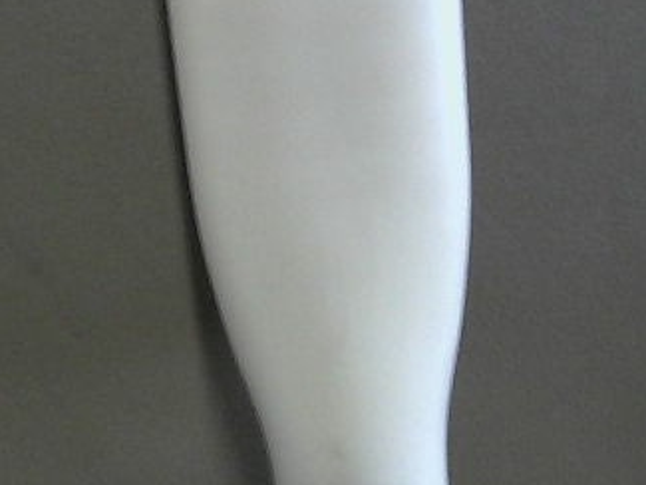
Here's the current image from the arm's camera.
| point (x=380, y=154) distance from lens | 16 cm. |
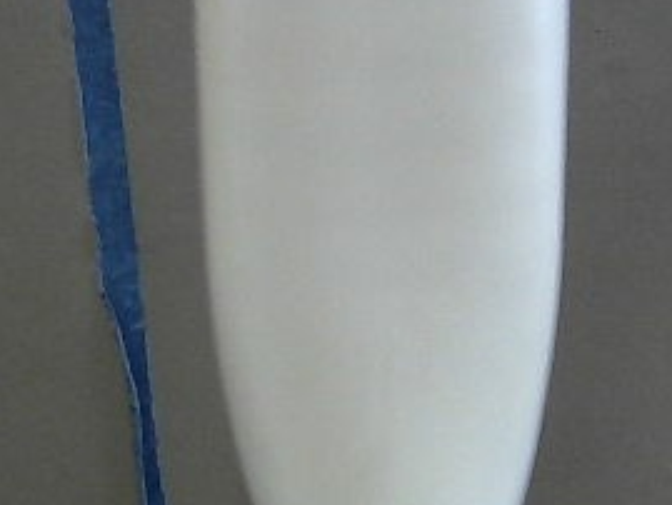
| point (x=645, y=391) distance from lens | 27 cm. |
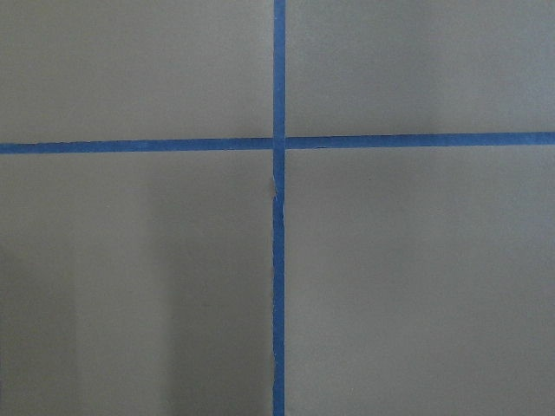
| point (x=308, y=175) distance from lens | 34 cm. |
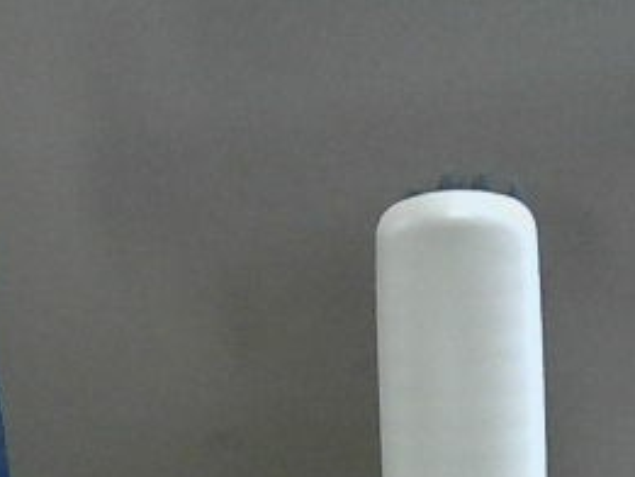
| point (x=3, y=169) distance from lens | 36 cm. |
